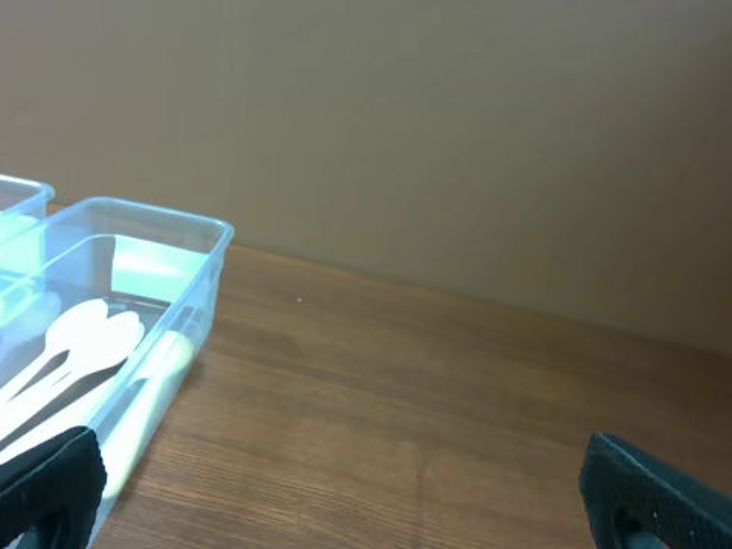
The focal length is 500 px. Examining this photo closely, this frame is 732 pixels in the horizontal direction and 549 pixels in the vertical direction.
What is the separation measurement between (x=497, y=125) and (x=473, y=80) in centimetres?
5.8

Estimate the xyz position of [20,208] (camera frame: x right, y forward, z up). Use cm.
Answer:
(-26.7, 36.7, 5.1)

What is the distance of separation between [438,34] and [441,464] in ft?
1.392

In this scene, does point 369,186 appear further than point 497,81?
Yes

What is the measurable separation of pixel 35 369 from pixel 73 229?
0.124 meters

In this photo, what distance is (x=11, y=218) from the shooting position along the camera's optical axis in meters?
0.352

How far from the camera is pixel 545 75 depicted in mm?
537

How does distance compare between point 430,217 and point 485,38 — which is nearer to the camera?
point 485,38

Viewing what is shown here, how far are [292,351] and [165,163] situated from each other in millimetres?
314

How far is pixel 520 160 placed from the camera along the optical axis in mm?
578

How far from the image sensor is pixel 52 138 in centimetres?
59.3

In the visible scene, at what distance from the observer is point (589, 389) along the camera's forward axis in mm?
509

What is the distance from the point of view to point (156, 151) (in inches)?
23.41

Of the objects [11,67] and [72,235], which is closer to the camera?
[72,235]

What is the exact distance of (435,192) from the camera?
1.968 feet

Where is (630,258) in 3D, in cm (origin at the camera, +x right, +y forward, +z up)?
(32.5, 62.2, 2.0)

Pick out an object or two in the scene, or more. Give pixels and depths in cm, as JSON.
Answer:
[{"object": "spoons", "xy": [81, 325], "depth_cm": 38.3}]

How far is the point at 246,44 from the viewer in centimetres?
53.7
